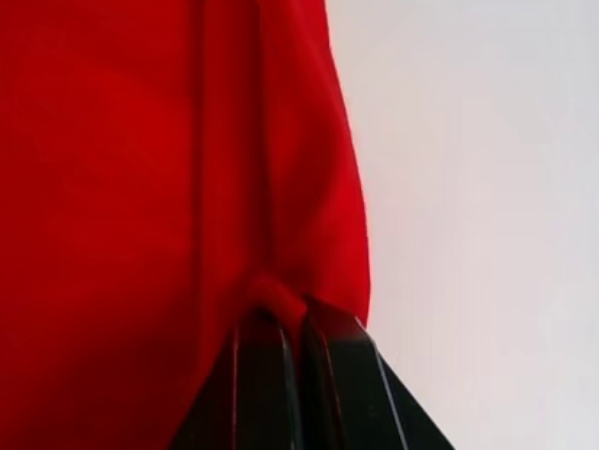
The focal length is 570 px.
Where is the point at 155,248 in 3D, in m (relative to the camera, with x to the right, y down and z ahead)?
(-0.028, 0.005, 0.109)

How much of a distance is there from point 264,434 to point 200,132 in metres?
0.077

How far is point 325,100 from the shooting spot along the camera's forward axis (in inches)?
4.74

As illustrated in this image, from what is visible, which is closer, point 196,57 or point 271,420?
point 271,420

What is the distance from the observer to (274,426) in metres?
0.062

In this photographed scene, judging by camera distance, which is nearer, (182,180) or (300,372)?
(300,372)

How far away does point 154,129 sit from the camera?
4.70 inches

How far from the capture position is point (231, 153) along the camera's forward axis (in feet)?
0.394

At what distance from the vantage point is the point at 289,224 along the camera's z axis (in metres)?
0.109

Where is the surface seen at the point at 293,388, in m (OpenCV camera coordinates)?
(-0.001, 0.020, 0.067)

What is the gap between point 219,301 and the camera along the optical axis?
10.5 cm

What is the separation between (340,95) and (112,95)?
0.048 meters

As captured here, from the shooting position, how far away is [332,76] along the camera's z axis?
126 mm

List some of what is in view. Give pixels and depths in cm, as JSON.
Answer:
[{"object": "fabric", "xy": [282, 292], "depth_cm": 9.0}]

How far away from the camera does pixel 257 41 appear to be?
0.133 meters

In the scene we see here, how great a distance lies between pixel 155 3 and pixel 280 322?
0.291ft

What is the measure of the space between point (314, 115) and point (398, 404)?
0.224 feet
